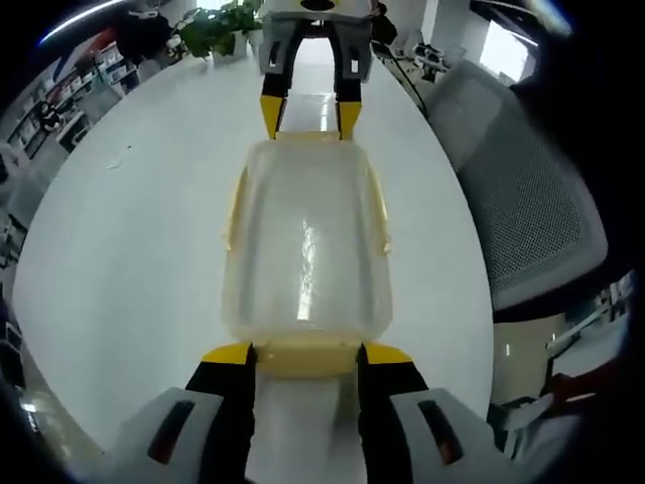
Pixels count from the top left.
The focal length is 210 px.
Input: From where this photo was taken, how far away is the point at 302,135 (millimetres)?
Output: 186 millimetres
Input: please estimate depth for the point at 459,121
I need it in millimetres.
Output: 284 millimetres
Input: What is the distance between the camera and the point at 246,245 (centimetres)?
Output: 14.8 centimetres
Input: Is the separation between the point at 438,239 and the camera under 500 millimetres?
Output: yes
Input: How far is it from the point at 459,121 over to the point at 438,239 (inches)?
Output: 10.9 inches
